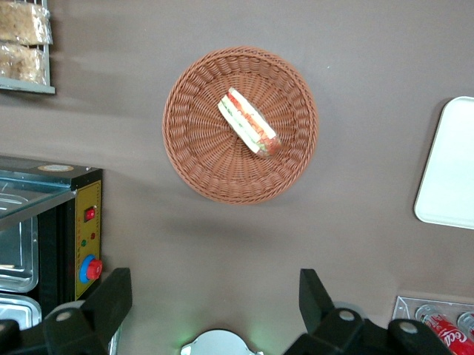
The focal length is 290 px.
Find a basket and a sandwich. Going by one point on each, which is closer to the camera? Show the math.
Basket: pixel (193, 151), depth ≈ 59.3 cm
Sandwich: pixel (248, 123), depth ≈ 49.5 cm
Comparison: 49.5 < 59.3
Closer: sandwich
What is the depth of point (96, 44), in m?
0.56
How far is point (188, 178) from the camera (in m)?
0.57
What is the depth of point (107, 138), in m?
0.60
